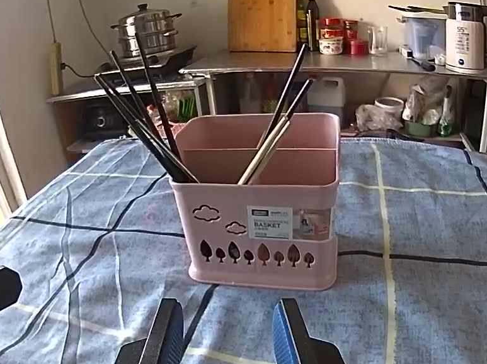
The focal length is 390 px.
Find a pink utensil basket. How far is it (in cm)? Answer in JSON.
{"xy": [267, 232], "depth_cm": 34.4}
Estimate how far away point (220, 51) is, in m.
1.671
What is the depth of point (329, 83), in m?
1.528
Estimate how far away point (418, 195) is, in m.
0.475
